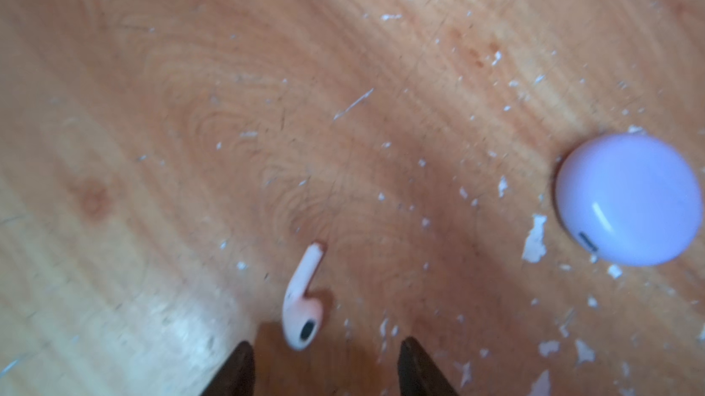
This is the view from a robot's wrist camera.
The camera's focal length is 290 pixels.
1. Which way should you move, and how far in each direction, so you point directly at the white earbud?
left: 0.8 cm, then up: 0.3 cm
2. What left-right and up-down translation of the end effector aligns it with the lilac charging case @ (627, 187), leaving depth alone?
right: 11.4 cm, then up: 4.0 cm
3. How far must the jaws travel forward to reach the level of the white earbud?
approx. 1.4 cm
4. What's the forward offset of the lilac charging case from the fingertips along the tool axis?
approx. 3.3 cm
